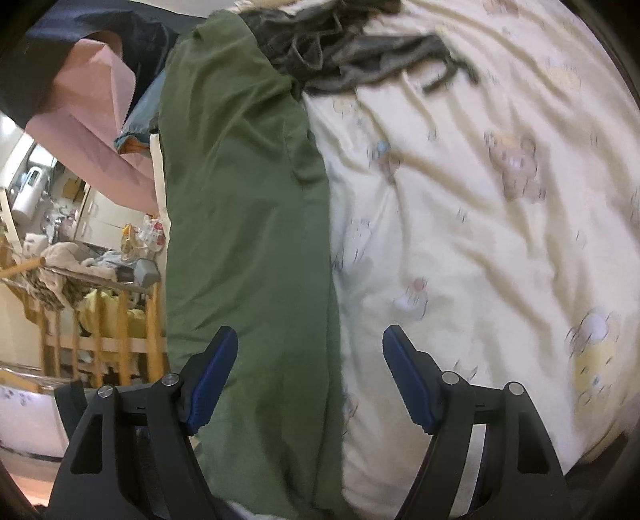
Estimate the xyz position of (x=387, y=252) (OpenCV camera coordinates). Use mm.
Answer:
(58, -11, 179)

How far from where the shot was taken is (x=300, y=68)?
26.1 centimetres

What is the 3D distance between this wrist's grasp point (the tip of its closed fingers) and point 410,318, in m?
0.072

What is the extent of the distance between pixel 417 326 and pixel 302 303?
9.1 centimetres

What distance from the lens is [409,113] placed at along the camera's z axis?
185mm

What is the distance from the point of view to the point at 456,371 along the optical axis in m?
0.123

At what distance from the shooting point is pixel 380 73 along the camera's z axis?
0.209 metres

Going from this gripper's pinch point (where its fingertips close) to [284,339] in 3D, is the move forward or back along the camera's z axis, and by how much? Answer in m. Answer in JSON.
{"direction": "forward", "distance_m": 0.060}

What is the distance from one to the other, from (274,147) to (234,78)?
15.3 cm

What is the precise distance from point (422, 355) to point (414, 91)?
0.789 ft

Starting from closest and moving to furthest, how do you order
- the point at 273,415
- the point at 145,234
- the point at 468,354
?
the point at 468,354 → the point at 273,415 → the point at 145,234

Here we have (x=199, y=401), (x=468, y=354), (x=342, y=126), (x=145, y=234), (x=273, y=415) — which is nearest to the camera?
(x=199, y=401)

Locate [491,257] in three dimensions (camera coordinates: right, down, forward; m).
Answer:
(0.117, -0.006, 0.126)

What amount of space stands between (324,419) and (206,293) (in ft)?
0.537

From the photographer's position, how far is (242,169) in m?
0.243

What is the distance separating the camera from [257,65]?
251 millimetres

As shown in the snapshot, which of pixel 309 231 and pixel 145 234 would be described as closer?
pixel 309 231

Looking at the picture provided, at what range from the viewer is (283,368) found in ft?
0.597

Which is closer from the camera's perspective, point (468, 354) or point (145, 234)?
point (468, 354)

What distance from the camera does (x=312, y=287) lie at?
19.8cm

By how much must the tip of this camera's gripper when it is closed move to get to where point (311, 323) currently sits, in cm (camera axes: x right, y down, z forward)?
(0.1, 0.7, 5.9)

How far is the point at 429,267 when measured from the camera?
154mm

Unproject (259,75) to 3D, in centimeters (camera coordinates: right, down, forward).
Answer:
(-6.7, -25.8, 25.3)

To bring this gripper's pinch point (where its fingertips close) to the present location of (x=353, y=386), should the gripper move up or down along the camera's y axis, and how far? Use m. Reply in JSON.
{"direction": "down", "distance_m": 0.056}

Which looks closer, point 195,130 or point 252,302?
point 252,302

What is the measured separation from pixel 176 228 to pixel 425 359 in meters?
0.328

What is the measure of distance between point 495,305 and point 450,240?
5.4 centimetres
